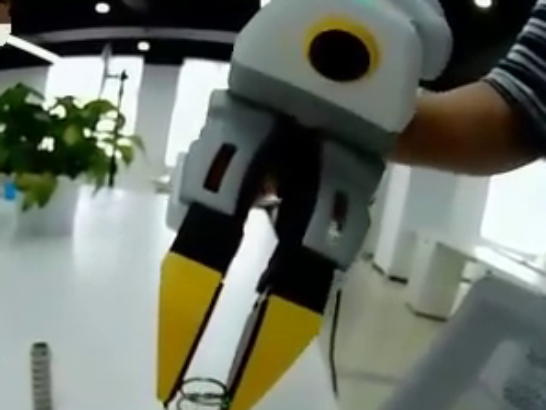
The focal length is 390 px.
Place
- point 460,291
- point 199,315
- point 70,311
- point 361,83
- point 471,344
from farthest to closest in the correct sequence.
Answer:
point 460,291
point 70,311
point 471,344
point 361,83
point 199,315

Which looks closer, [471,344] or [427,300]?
[471,344]

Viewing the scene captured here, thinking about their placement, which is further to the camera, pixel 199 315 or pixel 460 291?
pixel 460 291

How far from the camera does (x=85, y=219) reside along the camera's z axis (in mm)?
930

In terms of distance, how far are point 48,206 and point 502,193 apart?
458.2cm

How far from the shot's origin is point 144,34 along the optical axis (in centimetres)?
450.3

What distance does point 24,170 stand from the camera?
0.674 meters

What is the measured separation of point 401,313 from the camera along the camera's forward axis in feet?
11.307

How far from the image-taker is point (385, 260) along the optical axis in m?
4.791

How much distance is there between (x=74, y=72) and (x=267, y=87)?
18.820ft

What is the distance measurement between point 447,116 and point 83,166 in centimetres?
68.5

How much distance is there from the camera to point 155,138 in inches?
192.35

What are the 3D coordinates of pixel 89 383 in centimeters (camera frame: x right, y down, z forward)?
(-14.2, 13.6, 25.5)

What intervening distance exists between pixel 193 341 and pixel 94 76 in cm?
566.9

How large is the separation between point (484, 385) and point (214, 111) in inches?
9.51

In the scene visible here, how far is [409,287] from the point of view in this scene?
386.9 centimetres

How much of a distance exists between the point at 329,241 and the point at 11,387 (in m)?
0.256

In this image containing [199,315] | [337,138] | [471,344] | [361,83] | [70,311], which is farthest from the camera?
[70,311]

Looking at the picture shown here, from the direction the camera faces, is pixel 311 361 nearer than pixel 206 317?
No

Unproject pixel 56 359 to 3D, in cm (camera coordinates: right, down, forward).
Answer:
(-18.5, 12.7, 27.5)

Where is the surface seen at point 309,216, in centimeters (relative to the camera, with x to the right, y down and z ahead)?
(1.4, 0.4, 15.3)

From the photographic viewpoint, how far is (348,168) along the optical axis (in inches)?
6.72

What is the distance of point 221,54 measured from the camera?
16.313 ft
